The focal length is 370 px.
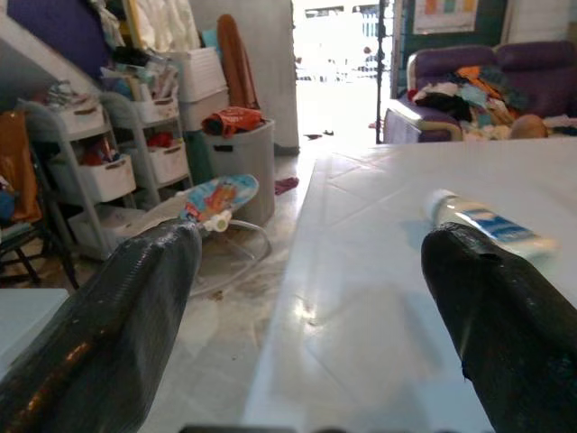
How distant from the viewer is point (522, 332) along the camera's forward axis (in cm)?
6.4

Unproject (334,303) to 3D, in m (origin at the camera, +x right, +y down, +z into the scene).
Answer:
(0.037, 0.076, 0.317)

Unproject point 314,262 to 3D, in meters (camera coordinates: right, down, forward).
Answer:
(0.023, 0.048, 0.376)

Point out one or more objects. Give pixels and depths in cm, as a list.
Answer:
- bottle (488, 221): 33.2 cm

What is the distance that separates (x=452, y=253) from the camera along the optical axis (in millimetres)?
88

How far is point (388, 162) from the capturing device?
0.641 metres

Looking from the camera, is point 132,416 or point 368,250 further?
point 368,250

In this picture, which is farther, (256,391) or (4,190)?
(4,190)

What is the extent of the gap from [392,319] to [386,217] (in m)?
0.183

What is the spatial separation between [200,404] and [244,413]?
0.888 m

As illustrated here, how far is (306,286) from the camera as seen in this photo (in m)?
0.341

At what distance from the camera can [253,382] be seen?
24.9cm

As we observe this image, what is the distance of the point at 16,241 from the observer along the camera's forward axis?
1.164 m

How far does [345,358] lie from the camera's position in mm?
264

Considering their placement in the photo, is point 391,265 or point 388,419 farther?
point 391,265

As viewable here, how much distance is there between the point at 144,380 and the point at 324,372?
20.7 cm

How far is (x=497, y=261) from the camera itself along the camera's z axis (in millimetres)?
76

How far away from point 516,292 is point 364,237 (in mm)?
351
